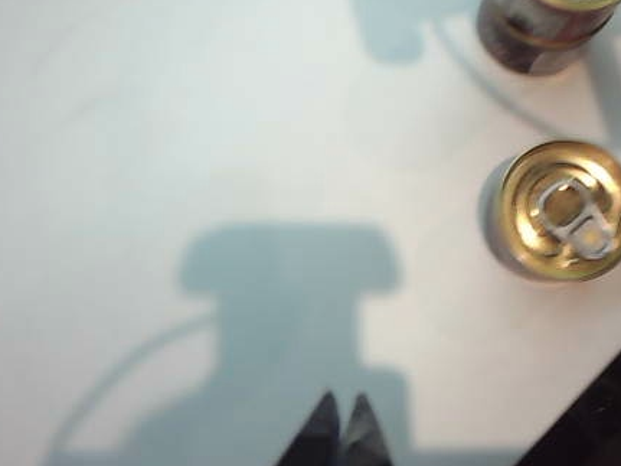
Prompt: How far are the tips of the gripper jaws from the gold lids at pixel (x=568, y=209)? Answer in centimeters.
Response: Approx. 17.2 cm

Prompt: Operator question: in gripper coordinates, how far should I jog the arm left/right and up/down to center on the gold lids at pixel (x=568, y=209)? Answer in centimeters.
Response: 7.0 cm to the right and 6.0 cm down

